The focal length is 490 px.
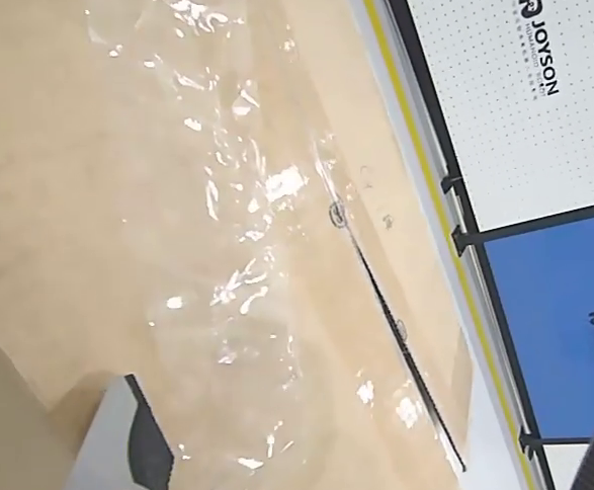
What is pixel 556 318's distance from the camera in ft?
7.950

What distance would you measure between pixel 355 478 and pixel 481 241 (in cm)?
250.9

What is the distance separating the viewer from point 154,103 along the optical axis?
0.153 meters

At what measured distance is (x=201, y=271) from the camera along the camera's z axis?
15.4 cm

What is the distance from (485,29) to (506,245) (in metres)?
1.034

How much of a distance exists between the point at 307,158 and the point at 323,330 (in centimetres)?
6.5

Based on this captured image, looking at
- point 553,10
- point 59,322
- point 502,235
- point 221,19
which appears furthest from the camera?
point 502,235

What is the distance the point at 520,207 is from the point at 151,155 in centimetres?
247.3

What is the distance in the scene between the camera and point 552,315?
2434 mm

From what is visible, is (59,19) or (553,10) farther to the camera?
(553,10)

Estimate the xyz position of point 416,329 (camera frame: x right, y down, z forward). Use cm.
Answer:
(5.7, 4.5, 23.5)

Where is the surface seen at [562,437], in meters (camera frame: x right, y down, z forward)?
(1.615, 1.218, 2.653)

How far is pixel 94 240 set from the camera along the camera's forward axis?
136 millimetres

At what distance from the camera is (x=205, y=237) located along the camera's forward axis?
0.515 ft

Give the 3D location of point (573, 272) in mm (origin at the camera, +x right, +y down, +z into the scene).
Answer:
(1385, 149, 2285)

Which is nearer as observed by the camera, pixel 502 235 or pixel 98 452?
pixel 98 452

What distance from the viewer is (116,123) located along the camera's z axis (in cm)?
14.5

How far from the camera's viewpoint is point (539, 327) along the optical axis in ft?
8.211

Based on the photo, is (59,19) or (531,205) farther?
(531,205)

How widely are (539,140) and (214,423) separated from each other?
2.376m

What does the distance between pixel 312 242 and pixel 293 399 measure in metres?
0.057

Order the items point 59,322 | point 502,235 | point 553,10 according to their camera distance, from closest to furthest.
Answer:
1. point 59,322
2. point 553,10
3. point 502,235

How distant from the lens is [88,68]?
142mm
